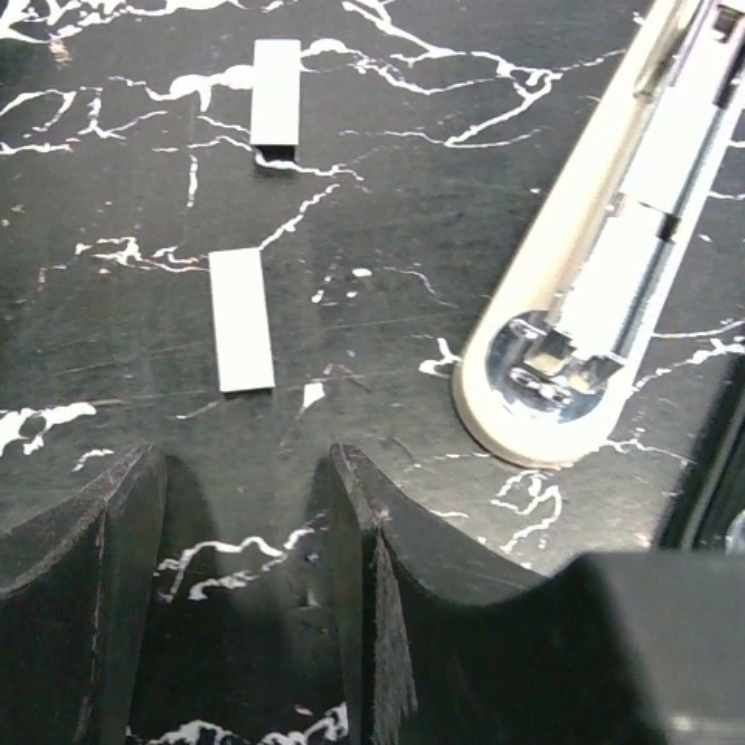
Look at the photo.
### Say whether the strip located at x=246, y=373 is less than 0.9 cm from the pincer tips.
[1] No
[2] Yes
1

